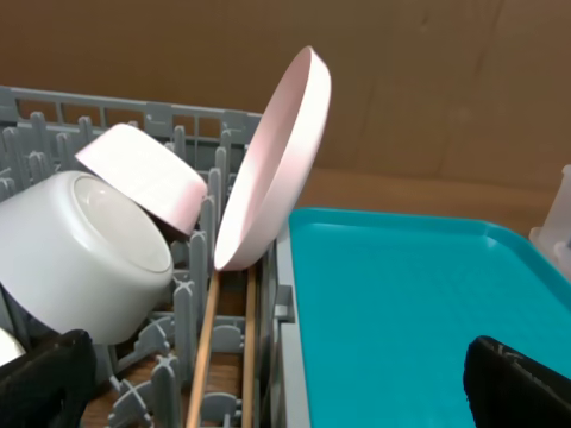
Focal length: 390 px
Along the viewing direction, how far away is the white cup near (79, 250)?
Around 20.1 cm.
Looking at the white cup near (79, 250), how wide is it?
Around 10.2 cm.
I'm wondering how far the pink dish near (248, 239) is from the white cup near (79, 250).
Around 9.3 cm.
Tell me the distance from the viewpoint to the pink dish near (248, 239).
Around 23.9 cm.
